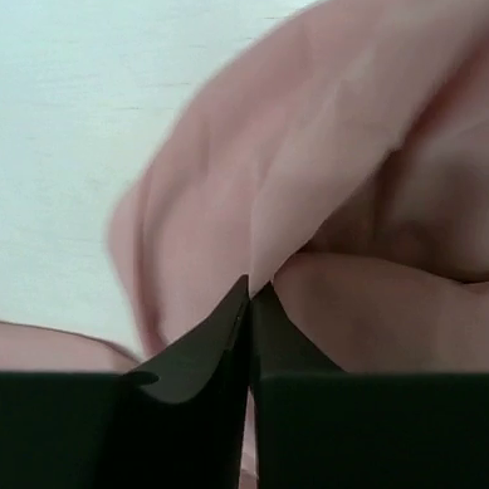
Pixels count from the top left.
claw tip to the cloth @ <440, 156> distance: 3 inches.
